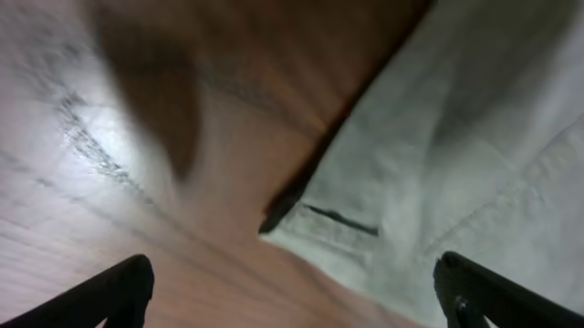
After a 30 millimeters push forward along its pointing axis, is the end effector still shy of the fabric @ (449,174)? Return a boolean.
true
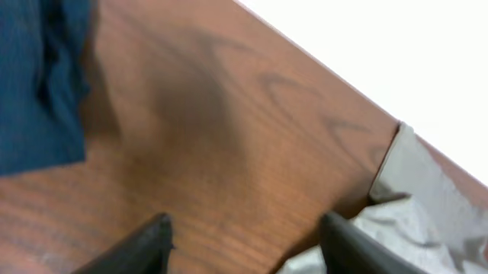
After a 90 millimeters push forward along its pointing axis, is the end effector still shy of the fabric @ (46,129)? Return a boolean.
false
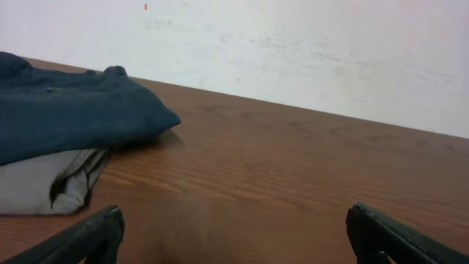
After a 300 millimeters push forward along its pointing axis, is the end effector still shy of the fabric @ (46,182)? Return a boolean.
false
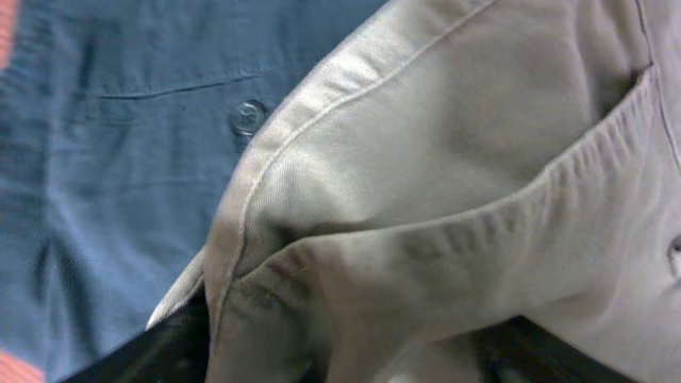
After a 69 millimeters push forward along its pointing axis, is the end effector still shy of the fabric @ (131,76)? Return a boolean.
true
